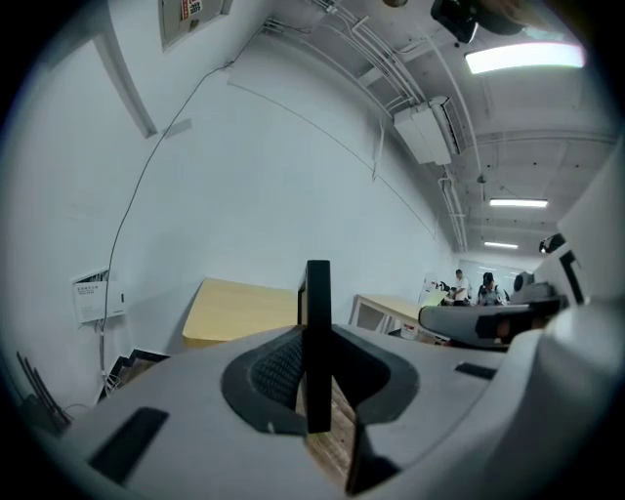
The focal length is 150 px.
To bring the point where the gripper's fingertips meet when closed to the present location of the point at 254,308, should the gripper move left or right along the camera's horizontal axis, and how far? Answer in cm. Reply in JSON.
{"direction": "left", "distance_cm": 27.4}

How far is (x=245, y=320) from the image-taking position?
1.575 feet

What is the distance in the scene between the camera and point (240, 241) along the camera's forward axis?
2.853 ft

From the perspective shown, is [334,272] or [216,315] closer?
[216,315]

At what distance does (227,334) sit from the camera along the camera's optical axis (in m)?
0.368

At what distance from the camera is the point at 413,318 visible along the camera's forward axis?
103.1 centimetres

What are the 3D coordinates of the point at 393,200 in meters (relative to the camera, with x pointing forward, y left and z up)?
(1.643, -0.979, 0.609)

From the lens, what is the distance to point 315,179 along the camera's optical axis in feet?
3.578

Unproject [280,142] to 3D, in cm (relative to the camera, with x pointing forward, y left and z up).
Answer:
(92.1, 24.0, 78.7)

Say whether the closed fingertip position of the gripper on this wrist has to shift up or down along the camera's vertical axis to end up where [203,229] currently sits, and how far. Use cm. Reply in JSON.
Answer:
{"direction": "up", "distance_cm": 17.1}

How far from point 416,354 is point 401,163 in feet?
8.045

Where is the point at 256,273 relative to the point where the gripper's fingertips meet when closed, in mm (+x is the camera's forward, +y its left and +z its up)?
(825, 389, -107)

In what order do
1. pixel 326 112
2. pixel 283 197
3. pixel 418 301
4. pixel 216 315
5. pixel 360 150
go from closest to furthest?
pixel 216 315
pixel 283 197
pixel 326 112
pixel 360 150
pixel 418 301

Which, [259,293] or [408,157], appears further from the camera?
[408,157]

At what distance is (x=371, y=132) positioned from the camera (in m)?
1.391

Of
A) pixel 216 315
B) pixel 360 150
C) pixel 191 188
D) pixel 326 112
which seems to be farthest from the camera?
pixel 360 150

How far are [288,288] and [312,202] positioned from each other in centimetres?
67.1

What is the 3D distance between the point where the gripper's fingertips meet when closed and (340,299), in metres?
1.302

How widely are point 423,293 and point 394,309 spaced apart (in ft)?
6.035

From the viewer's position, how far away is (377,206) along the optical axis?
1.483m

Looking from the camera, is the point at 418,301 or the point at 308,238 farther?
the point at 418,301

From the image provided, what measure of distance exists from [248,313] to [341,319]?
3.493ft

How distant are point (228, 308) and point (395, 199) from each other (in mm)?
2007

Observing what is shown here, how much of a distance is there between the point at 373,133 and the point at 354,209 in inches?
41.88

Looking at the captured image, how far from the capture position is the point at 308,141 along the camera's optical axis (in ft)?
3.361

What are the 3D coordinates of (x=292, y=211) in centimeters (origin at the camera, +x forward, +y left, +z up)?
(102.3, 15.1, 27.4)

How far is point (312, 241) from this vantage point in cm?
112.2
